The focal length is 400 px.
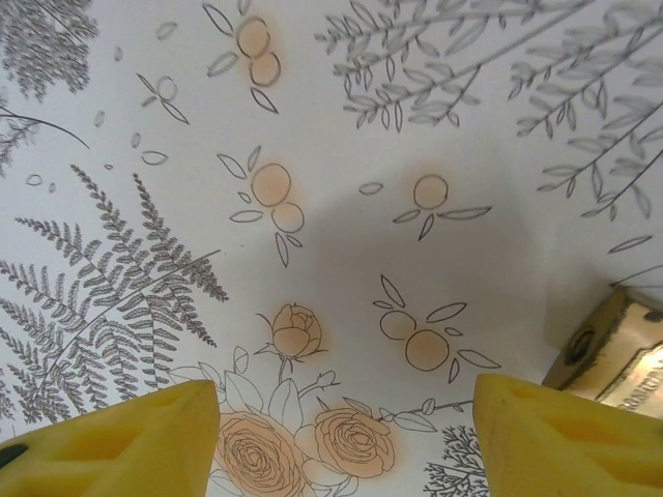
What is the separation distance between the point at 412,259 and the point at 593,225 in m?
0.040

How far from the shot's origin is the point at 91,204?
5.50 inches

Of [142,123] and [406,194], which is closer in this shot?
[406,194]

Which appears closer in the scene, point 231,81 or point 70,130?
point 231,81

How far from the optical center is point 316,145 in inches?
4.06

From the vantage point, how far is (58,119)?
13.4 cm

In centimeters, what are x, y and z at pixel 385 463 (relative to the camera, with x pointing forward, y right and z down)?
(12.4, 1.6, 6.6)

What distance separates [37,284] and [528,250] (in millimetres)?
183

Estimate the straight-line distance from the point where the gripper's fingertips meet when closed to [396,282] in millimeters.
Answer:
32

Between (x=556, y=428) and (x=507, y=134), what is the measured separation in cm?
5.9

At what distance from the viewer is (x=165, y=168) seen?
123mm

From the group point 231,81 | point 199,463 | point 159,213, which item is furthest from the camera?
point 159,213

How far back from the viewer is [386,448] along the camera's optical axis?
122mm

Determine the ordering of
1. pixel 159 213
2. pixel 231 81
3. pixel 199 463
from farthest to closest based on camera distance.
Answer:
pixel 159 213
pixel 231 81
pixel 199 463

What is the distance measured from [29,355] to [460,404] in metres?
0.189

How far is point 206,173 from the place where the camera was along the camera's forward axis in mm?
118

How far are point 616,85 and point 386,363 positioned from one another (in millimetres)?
84

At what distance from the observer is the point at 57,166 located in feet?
0.462

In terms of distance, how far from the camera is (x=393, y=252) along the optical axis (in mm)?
104

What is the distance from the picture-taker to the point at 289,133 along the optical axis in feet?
0.344

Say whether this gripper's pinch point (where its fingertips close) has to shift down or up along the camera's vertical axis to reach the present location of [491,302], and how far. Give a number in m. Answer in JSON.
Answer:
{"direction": "up", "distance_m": 0.021}

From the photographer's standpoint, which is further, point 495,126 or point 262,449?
point 262,449

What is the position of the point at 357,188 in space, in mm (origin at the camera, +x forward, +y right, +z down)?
(102, 6, -15)

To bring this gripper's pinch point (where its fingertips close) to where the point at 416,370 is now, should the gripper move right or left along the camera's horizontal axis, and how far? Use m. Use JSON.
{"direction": "right", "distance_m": 0.021}

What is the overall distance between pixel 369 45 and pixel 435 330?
0.235 feet

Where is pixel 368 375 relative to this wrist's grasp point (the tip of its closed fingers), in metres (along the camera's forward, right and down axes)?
(0.023, 0.008, 0.002)

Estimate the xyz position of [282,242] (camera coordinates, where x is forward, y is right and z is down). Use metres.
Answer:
(0.115, -0.015, -0.002)
